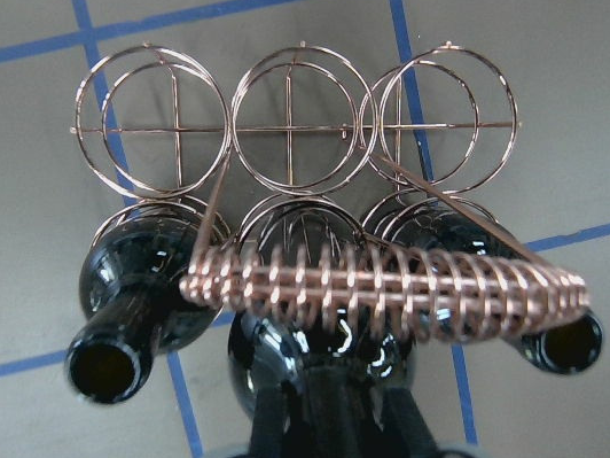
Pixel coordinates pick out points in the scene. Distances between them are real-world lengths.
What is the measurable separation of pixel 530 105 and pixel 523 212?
8.8cm

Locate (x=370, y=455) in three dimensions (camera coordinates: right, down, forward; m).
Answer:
(0.015, 0.053, 0.125)

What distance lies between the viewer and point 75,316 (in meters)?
0.425

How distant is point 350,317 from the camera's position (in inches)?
4.67

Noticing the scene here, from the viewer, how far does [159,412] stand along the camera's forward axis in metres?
0.446

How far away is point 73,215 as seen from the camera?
0.412m

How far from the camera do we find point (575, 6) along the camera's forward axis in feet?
1.396

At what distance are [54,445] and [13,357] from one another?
8.3cm

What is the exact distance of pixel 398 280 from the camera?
0.117 m

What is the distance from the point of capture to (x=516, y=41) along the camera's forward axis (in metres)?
0.425

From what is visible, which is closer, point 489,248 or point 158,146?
point 489,248

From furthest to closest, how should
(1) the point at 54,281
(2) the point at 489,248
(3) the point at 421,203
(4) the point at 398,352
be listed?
(1) the point at 54,281 → (3) the point at 421,203 → (2) the point at 489,248 → (4) the point at 398,352

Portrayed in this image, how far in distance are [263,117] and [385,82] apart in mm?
100

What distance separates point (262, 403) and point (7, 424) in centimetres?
38.7

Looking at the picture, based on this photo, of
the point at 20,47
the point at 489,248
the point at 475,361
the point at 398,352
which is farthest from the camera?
the point at 475,361

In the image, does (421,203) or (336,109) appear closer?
(421,203)

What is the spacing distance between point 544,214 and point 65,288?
1.302ft

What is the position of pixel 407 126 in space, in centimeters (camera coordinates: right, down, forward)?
(8.1, -8.1, 42.5)

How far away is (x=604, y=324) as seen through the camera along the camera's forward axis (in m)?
0.475

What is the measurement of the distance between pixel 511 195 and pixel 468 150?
0.055 metres

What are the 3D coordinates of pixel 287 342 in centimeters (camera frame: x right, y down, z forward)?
(-0.6, 3.7, 17.3)

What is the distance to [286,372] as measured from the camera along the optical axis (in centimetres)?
16.6

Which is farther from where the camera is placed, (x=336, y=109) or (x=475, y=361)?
(x=475, y=361)
